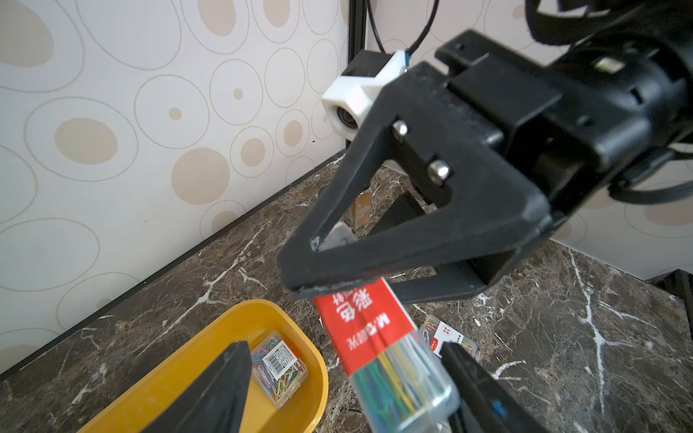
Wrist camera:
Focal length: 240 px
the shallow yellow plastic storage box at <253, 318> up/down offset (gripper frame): down by 17.8 centimetres
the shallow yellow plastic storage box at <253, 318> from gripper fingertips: 27.8 centimetres
